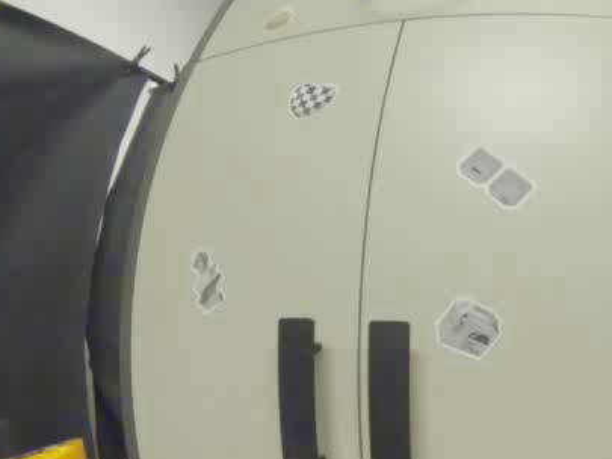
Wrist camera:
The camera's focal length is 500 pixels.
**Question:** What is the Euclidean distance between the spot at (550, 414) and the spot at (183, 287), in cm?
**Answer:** It comes to 35.1cm.

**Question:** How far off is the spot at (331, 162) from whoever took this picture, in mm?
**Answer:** The camera is 430mm from the spot at (331, 162).

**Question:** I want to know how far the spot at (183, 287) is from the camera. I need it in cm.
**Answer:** 46.0cm from the camera.

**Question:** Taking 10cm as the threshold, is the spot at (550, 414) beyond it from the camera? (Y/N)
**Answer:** Y

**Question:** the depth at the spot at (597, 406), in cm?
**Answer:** Approximately 27.1cm.

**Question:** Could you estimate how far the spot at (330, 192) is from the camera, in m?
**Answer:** Somewhere near 0.420m.

